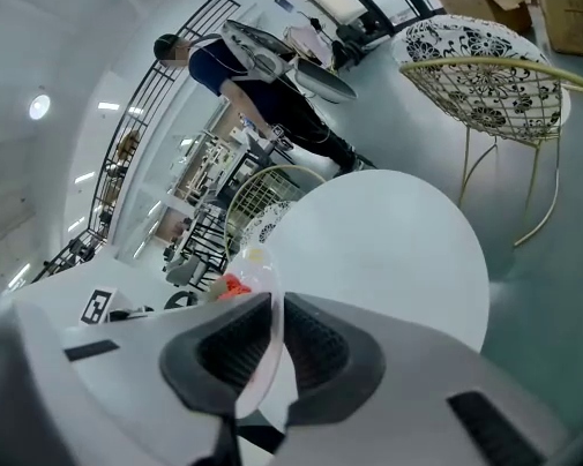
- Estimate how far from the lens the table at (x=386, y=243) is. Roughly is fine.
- approximately 24 cm
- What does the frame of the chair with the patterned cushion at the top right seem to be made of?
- It seems to be made of thin metal wire or rods.
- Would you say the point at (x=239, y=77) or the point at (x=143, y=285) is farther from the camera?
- the point at (x=143, y=285)
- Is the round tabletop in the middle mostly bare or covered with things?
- The round tabletop is mostly bare.
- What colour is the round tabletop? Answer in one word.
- White
